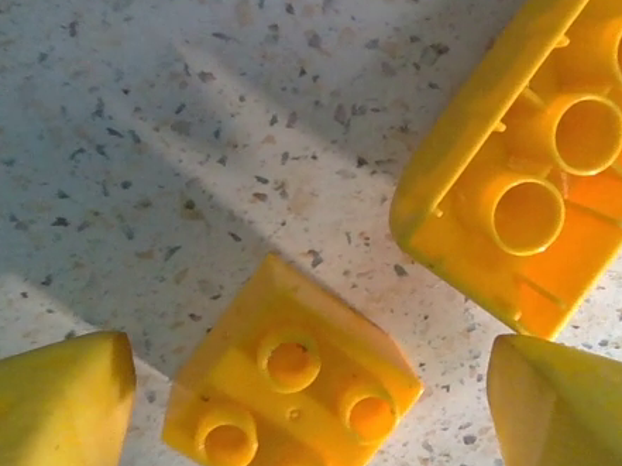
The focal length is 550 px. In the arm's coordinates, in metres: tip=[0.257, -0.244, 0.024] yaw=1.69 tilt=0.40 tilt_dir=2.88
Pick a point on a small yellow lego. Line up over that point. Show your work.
Small yellow lego: pixel (291, 390)
Spot straight below the gripper: (309, 363)
Offset right in the image ≈ -0.004 m
Offset up in the image ≈ -0.001 m
Image right, in the arm's axes = (cos(yaw), sin(yaw)) = (cos(1.69), sin(1.69)) = (-0.119, 0.993)
Image up, in the arm's axes = (-sin(yaw), cos(yaw)) = (-0.993, -0.119)
Move = offset right × image right + offset up × image up = -0.004 × (-0.119, 0.993) + (-0.001) × (-0.993, -0.119) = (0.001, -0.004) m
Target = tip + move = (0.257, -0.244) + (0.001, -0.004) = (0.258, -0.248) m
Length of the move = √(0.001² + (-0.004)²) = 0.004 m
Lined up to begin with (within 0.02 m)? 0.004 < 0.02, so yes
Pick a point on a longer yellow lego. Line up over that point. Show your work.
Longer yellow lego: pixel (577, 196)
Spot straight below the gripper: (309, 363)
Offset right in the image ≈ 0.045 m
Offset up in the image ≈ 0.029 m
Image right, in the arm's axes = (cos(yaw), sin(yaw)) = (cos(1.69), sin(1.69)) = (-0.119, 0.993)
Image up, in the arm's axes = (-sin(yaw), cos(yaw)) = (-0.993, -0.119)
Move = offset right × image right + offset up × image up = 0.045 × (-0.119, 0.993) + 0.029 × (-0.993, -0.119) = (-0.034, 0.041) m
Target = tip + move = (0.257, -0.244) + (-0.034, 0.041) = (0.223, -0.203) m
Length of the move = √((-0.034)² + 0.041²) = 0.053 m
Lined up to begin with (within 0.02 m)? 0.053 ≥ 0.02, so no
